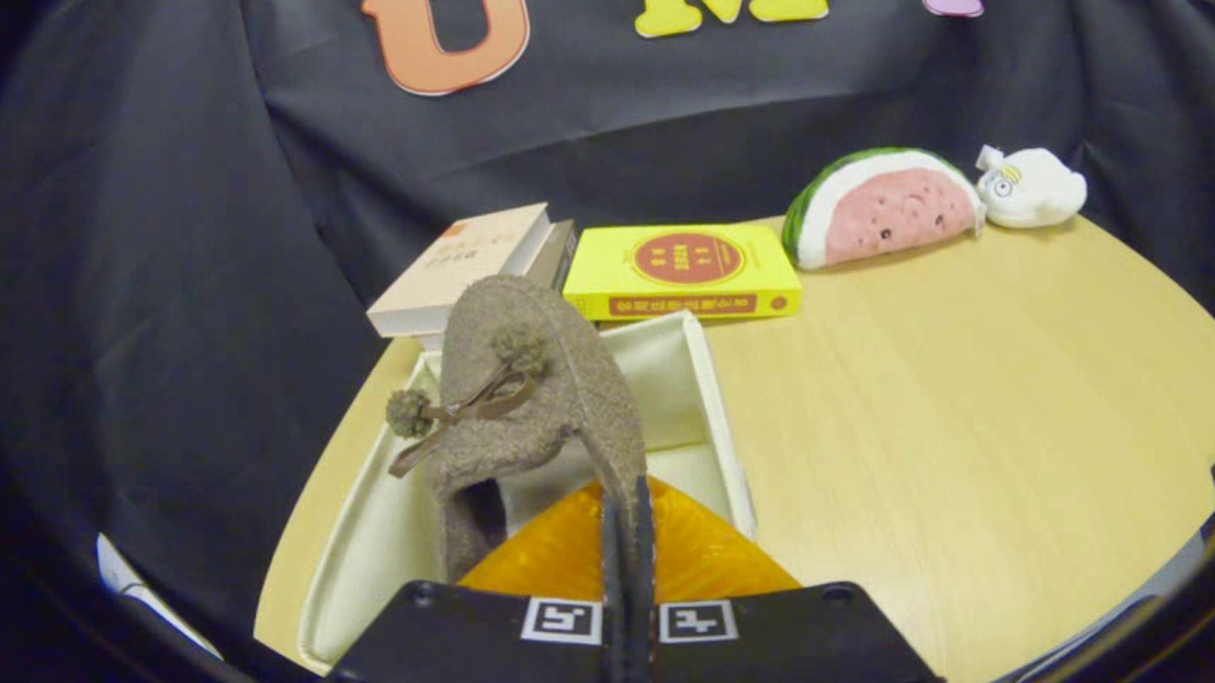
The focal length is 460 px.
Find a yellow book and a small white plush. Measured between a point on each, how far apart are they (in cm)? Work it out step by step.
Yellow book: at (649, 269), depth ≈ 52.6 cm
Small white plush: at (1020, 202), depth ≈ 49.6 cm
Offset in the image plane ≈ 56.6 cm
Depth offset = 52.6 − 49.6 = 3.0 cm
Distance = √(offset in the image plane² + depth offset²) = √(56.6² + 3.0²) = 56.7 cm
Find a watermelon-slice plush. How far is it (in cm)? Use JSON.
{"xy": [888, 202], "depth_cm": 51.2}
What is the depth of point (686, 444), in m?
0.32
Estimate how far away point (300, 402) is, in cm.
69.4
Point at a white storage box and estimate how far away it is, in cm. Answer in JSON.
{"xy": [379, 545], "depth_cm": 16.4}
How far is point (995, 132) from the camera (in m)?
0.74
